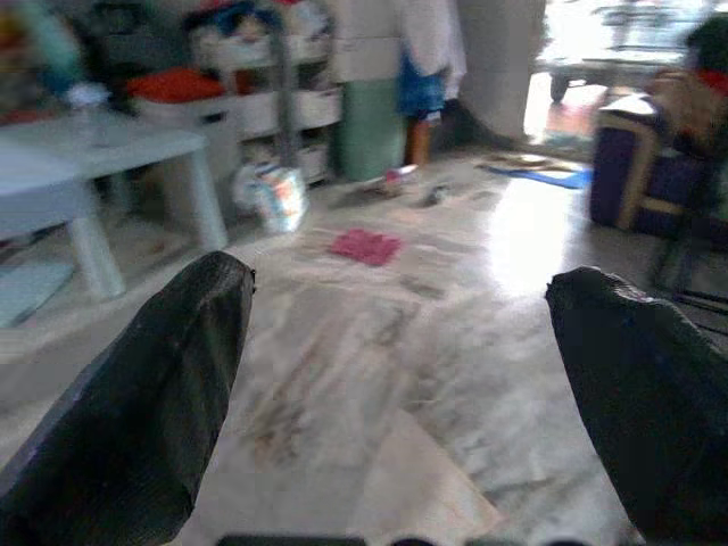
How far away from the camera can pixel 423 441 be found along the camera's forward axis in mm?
1028

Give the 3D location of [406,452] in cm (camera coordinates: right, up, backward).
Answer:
(9.4, -39.9, -100.8)

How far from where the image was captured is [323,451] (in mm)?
1011

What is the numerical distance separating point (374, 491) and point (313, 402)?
0.907 feet

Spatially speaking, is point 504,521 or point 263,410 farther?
point 263,410

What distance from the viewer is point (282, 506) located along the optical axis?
2.964 feet

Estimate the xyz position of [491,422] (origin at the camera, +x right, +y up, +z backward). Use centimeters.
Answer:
(29.9, -35.6, -107.5)

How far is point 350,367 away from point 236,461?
370 mm

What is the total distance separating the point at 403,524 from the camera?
0.873m

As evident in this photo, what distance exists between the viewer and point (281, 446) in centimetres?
102.0

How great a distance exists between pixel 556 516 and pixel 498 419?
9.46 inches

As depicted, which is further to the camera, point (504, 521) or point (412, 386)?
point (412, 386)

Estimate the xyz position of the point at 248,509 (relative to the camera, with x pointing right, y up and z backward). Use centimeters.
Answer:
(-22.5, -46.8, -90.0)

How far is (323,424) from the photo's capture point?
3.512 ft

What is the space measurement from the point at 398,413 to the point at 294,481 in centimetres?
28.7

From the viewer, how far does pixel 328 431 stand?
3.450 ft

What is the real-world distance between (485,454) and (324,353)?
19.51 inches

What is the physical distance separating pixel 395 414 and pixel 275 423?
0.280m

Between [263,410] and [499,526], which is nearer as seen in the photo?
[499,526]

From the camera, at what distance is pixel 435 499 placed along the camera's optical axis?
3.000 feet

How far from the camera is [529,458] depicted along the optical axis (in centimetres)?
99.1
